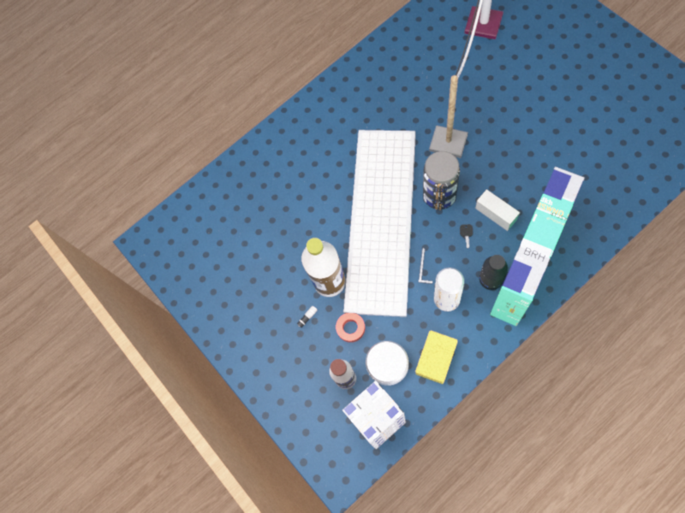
[request] Who's closer to the camera, the sponge at column 436, row 356 or the spot at column 43, row 128? Format: JSON
[reply] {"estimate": "sponge at column 436, row 356"}
[request] Guess how far the box at column 375, row 415 is from the lens. [centimeters] A rough figure will do. Format: JSON
[reply] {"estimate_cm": 112}
[request] What is the depth value of the spot at column 468, row 28 (centimeters)? A rough figure will do. Format: JSON
[reply] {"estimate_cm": 156}
[request] Is it more than 200 centimetres from the camera to the spot at column 301, row 20? Format: JSON
[reply] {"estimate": true}
[request] What depth would a depth sensor at the camera report for the block at column 497, row 209 (centimeters)? A rough figure will do. Format: JSON
[reply] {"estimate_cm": 137}
[request] does the spot at column 336, row 376 sit further than 300 centimetres away from the lens
Format: JSON
[reply] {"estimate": false}
[request] what's the real distance the block at column 497, row 209 to the box at column 375, row 415
[centimeters] A rough figure will do. Format: JSON
[reply] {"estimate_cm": 52}
